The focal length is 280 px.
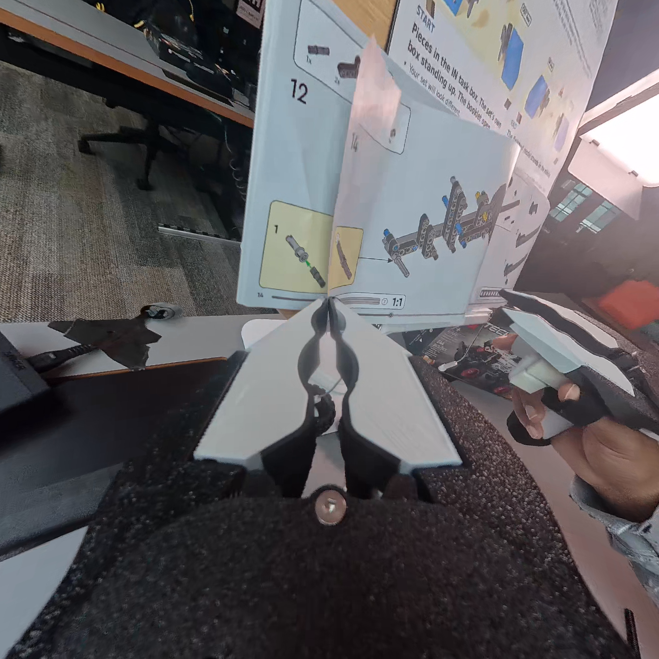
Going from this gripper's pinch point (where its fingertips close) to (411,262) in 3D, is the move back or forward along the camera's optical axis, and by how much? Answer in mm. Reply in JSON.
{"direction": "forward", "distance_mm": 36}

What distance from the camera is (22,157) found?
1346 millimetres

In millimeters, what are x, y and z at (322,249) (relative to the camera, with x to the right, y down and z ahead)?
(-4, -42, 146)

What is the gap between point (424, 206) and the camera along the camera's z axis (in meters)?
0.177

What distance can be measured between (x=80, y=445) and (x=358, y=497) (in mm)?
236

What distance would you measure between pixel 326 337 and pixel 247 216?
0.282 metres

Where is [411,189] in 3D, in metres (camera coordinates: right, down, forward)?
(0.049, -0.085, 0.167)

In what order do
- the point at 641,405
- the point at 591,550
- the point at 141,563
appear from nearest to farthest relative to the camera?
the point at 141,563 < the point at 641,405 < the point at 591,550

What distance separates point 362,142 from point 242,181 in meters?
1.540

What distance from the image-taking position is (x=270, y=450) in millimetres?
65

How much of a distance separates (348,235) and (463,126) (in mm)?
104

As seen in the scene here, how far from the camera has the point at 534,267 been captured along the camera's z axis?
656mm

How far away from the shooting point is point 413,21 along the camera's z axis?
133mm

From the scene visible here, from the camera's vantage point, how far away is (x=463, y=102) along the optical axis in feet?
0.582

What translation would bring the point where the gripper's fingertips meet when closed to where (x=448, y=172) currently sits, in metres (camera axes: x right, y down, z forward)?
(0.076, -0.086, 0.024)

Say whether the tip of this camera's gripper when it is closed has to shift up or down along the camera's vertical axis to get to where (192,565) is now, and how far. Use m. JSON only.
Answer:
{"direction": "down", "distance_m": 0.052}

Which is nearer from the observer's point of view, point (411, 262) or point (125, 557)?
point (125, 557)

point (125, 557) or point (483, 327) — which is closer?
point (125, 557)

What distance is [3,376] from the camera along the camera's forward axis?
190mm

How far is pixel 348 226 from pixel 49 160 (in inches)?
82.57

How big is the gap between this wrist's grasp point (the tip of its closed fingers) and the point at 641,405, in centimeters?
22.4

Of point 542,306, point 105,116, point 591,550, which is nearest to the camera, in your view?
point 542,306

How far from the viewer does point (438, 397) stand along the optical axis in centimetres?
8.0

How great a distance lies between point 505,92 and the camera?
0.199m

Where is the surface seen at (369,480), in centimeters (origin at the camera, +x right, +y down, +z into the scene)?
(1.1, 4.1, 7.6)

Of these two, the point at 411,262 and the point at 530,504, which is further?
the point at 411,262
